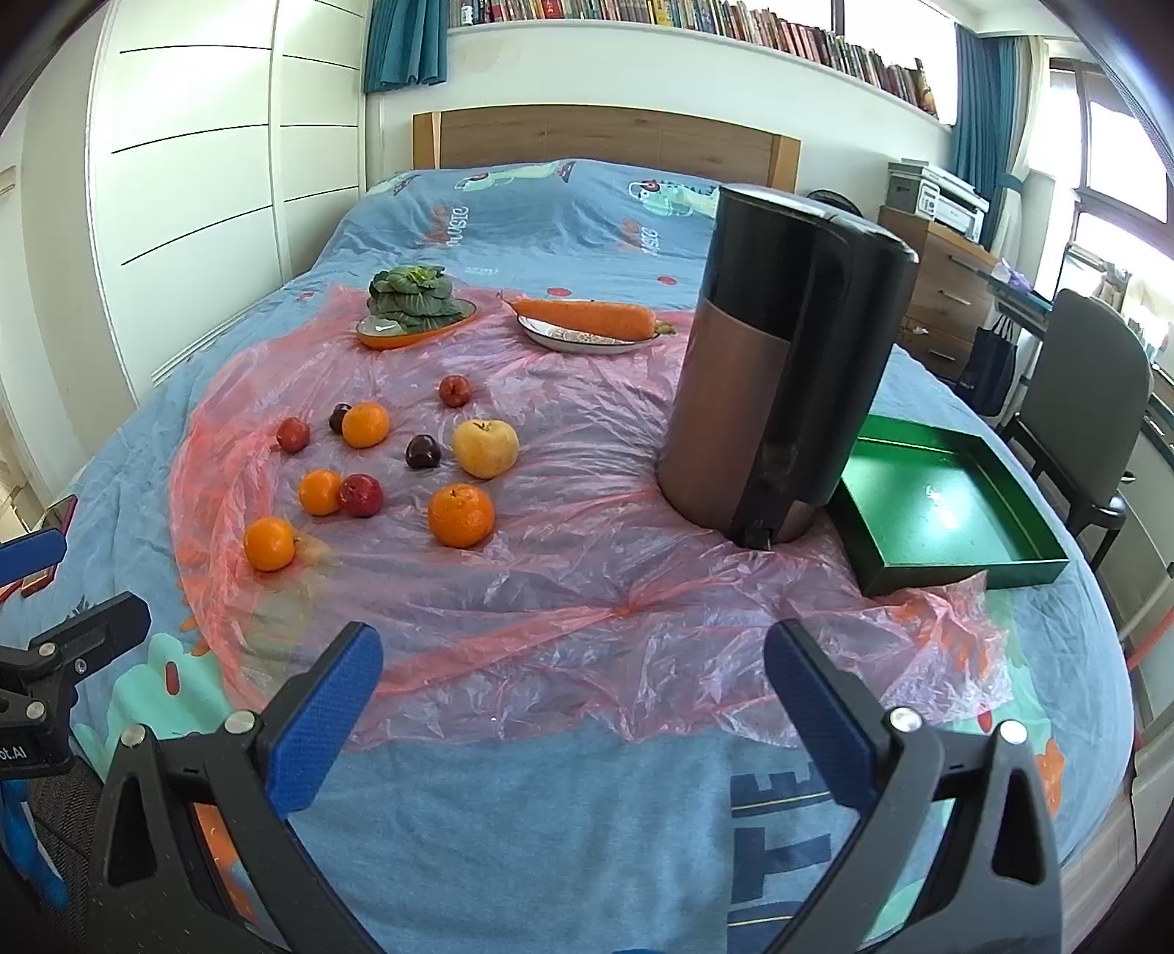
depth order the yellow apple vs the pink plastic sheet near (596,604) - farther ... the yellow apple
width of the yellow apple ... 5.3 cm
width of the orange near (458,508) in scene ... 4.6 cm
which farther the green tray vs the orange near (458,508) ... the green tray
